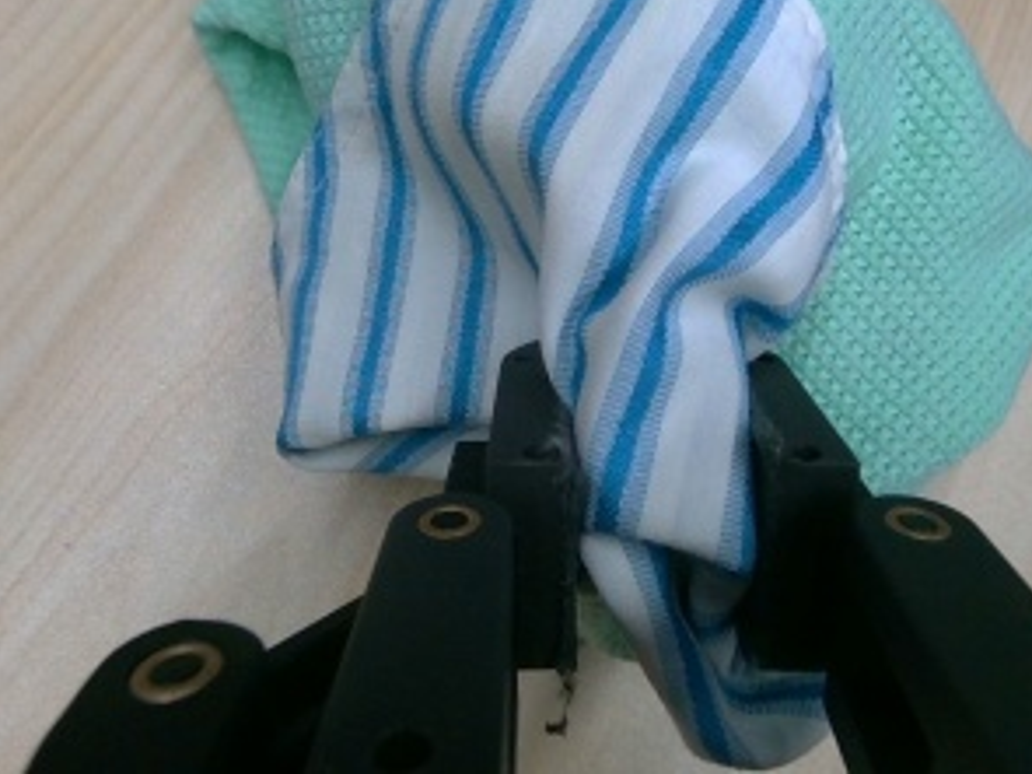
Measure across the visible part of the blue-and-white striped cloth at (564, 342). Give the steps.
Physical span ≈ 6.3 cm
Endpoints: (284, 331), (759, 350)
Span in pixels = √((759 − 284)² + (350 − 331)²) = 475 px
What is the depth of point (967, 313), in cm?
10.3
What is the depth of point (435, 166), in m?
0.10
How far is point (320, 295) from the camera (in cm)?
10.3
